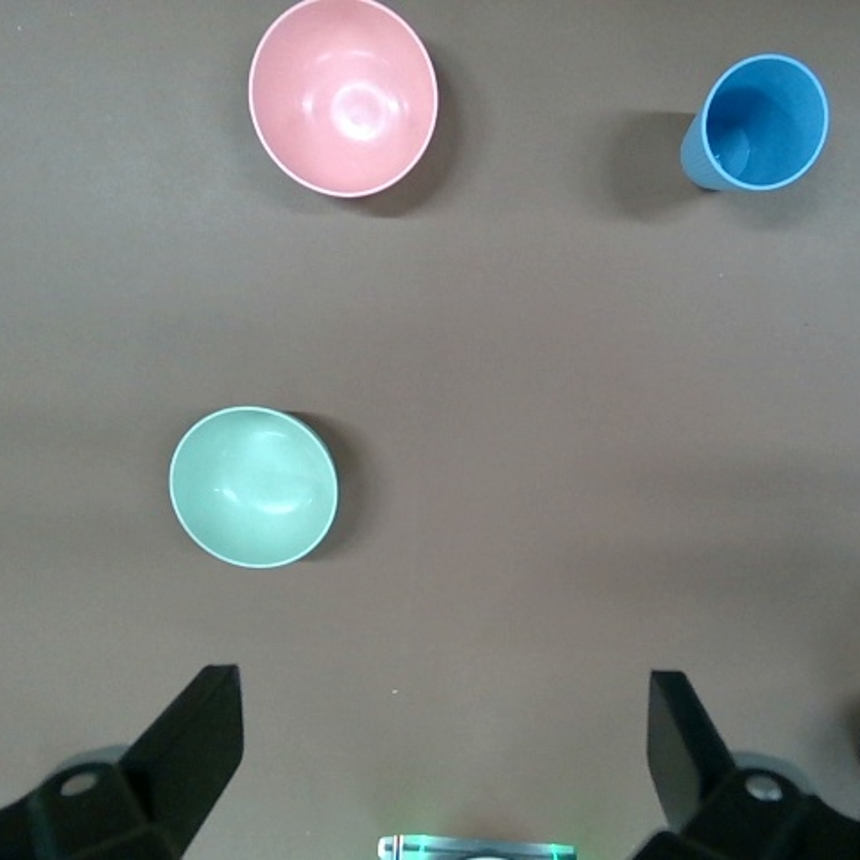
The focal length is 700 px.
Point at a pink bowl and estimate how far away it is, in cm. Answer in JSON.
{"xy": [343, 81], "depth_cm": 52.5}
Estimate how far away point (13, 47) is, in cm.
53.4
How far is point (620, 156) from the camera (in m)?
0.551
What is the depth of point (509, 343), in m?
0.582
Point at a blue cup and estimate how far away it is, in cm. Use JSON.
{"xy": [756, 135], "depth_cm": 53.0}
